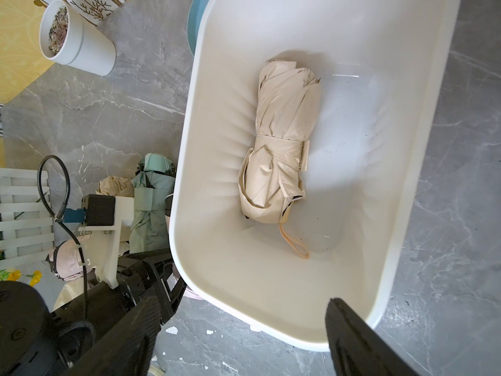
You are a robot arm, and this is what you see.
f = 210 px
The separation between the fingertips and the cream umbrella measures 6.8 inches.
